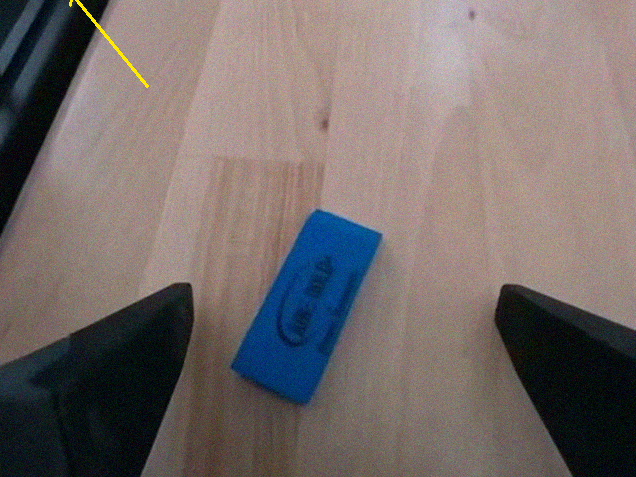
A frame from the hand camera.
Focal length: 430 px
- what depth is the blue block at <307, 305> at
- About 0.100 metres.
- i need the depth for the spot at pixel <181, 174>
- About 0.124 metres.
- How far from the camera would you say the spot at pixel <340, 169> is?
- About 0.124 metres.
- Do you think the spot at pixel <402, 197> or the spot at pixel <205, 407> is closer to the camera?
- The spot at pixel <205, 407>.
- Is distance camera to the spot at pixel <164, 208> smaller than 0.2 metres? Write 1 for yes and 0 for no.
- 1
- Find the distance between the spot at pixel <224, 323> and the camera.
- About 0.104 metres.
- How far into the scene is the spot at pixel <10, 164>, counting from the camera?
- About 0.123 metres.
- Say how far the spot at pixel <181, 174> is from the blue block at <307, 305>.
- About 0.057 metres.
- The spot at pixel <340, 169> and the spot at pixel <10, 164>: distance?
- About 0.097 metres.
